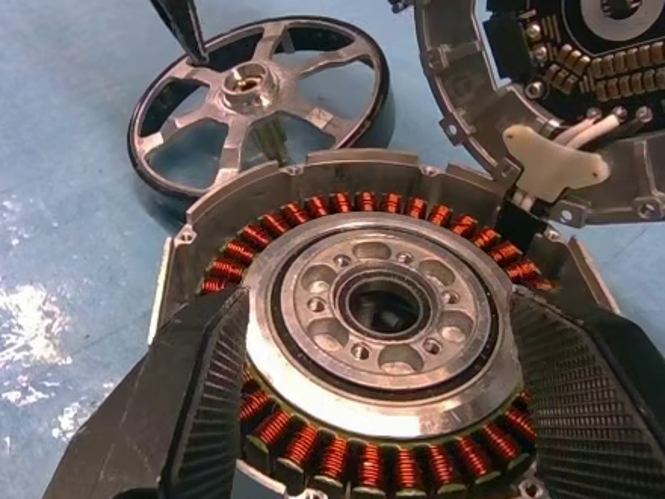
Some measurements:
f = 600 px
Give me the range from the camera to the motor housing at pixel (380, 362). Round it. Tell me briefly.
Roughly 12 centimetres from the viewpoint.

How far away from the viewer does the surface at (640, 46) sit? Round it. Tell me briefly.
Estimated at 12 centimetres.

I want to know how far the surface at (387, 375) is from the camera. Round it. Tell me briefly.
Somewhere near 11 centimetres.

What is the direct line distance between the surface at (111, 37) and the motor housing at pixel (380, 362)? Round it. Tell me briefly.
Estimated: 22 centimetres.

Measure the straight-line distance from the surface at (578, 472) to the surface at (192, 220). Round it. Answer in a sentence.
The distance is about 9 centimetres.

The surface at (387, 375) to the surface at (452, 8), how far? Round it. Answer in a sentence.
I get 9 centimetres.

